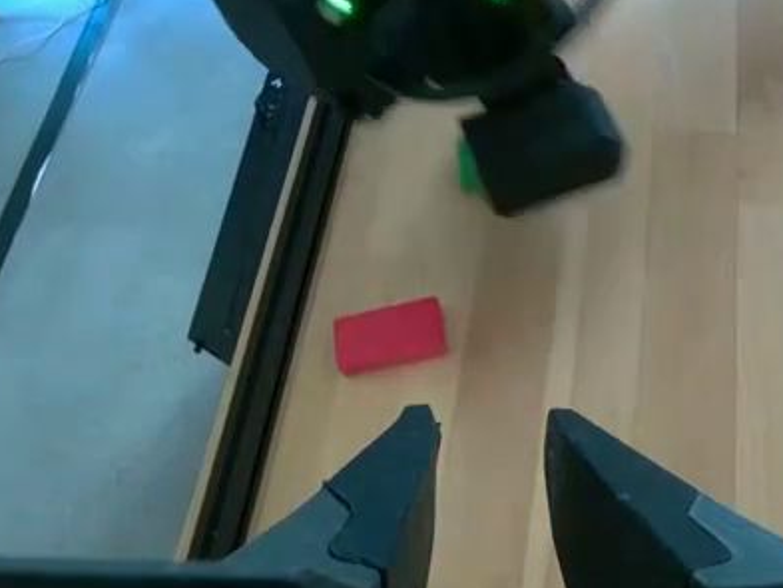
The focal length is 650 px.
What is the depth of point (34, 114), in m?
1.770
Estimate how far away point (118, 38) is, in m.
1.833
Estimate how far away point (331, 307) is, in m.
0.385
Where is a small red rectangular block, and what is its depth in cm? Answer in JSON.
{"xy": [395, 335], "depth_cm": 35.6}
